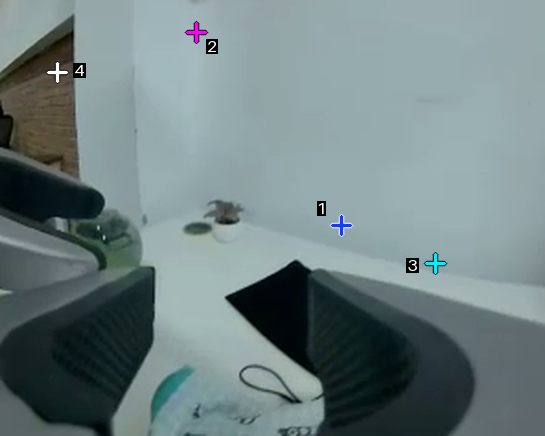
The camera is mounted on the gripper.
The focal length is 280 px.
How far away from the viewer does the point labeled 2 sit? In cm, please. about 61.7 cm
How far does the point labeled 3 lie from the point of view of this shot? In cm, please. about 53.9 cm
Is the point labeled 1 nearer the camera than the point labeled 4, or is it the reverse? the point labeled 1
